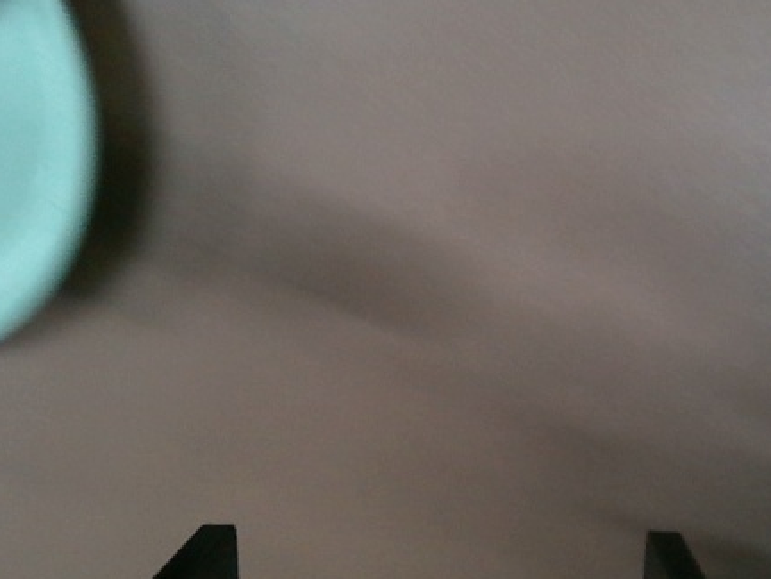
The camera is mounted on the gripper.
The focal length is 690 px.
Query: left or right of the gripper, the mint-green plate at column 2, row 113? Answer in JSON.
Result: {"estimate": "left"}
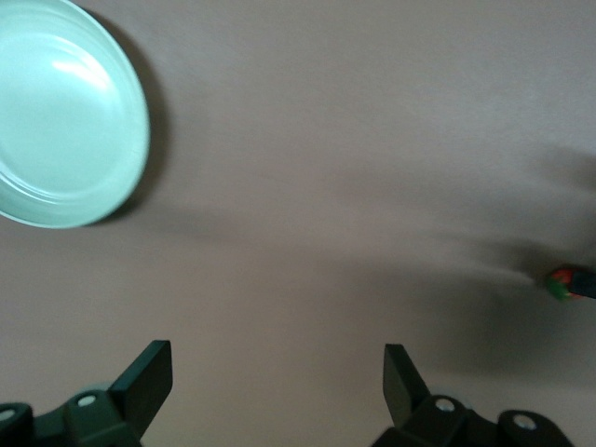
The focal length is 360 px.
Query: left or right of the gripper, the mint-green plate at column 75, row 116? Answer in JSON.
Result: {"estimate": "left"}
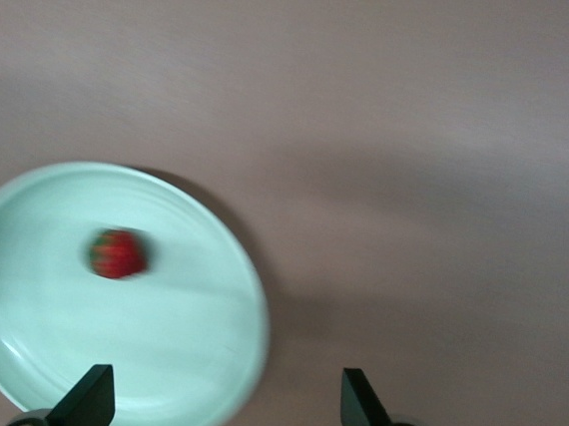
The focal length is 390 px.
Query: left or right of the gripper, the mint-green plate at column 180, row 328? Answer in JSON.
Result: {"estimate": "left"}
